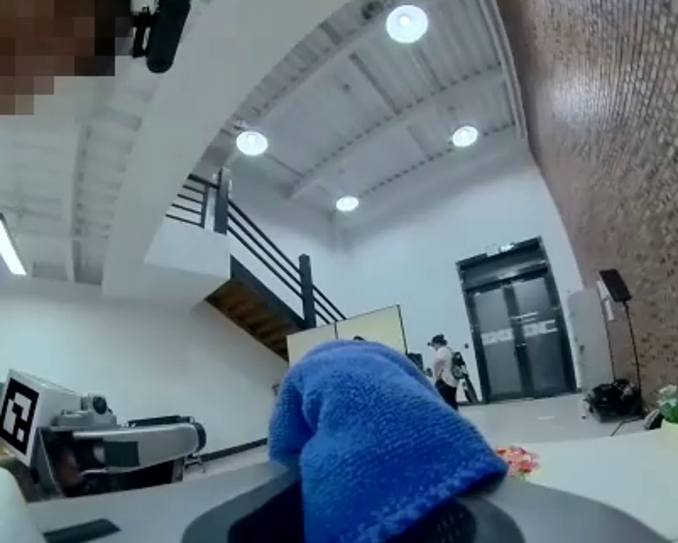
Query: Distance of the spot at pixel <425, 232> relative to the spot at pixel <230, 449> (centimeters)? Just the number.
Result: 625.4
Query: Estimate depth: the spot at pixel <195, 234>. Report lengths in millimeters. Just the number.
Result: 3123
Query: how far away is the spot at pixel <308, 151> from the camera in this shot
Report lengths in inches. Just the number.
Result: 234.8
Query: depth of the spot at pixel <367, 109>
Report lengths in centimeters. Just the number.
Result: 506.4
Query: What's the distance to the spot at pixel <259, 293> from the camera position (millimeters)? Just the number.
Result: 3886
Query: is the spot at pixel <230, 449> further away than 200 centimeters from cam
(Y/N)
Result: Y
